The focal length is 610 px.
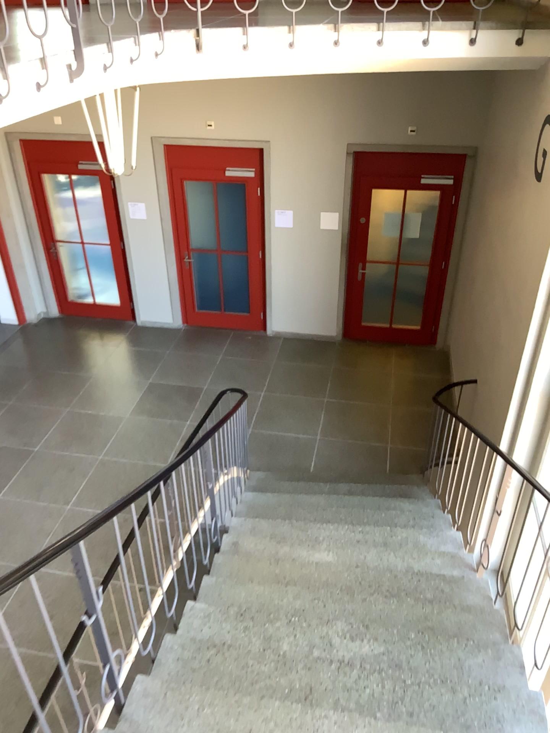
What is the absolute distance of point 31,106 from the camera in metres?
2.58

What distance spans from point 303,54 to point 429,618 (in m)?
3.40

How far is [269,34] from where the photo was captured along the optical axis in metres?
3.80

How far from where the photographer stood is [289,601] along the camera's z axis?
3.24 m

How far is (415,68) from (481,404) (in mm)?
2519

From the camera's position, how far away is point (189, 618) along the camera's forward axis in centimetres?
303

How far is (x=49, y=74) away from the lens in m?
2.64

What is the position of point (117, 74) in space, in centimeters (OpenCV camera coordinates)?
(-83, -150, 323)

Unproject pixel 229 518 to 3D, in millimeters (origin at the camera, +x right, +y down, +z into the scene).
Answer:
(-308, 1103, 4219)

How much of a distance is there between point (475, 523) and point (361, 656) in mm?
1613

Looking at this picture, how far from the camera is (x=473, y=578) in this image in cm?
359

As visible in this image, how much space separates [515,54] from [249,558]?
360 centimetres

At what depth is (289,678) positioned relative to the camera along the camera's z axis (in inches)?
99.0

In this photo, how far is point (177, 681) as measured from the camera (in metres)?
2.46

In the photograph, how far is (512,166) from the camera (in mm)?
4656

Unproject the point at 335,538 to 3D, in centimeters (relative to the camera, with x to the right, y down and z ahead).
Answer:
(41, 121, 411)

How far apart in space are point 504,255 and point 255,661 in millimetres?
3499

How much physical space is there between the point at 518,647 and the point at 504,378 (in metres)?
1.97
